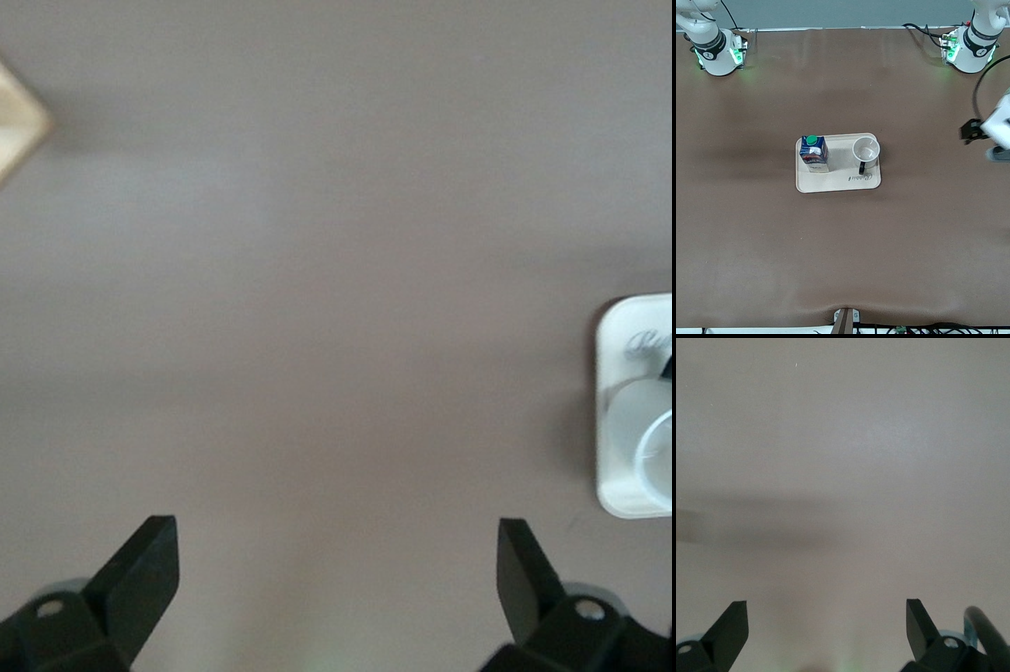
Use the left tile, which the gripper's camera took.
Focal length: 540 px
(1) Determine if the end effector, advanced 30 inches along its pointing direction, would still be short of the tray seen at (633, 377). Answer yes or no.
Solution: No.
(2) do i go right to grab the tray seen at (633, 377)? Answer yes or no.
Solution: Yes.
